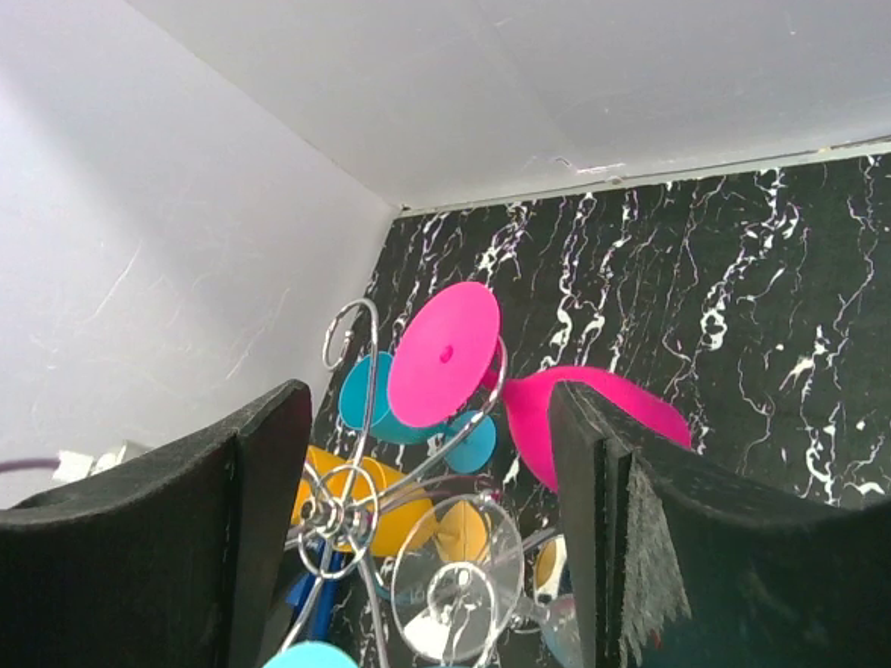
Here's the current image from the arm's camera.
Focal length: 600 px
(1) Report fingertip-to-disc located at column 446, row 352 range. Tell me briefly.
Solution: 137 millimetres, roughly.
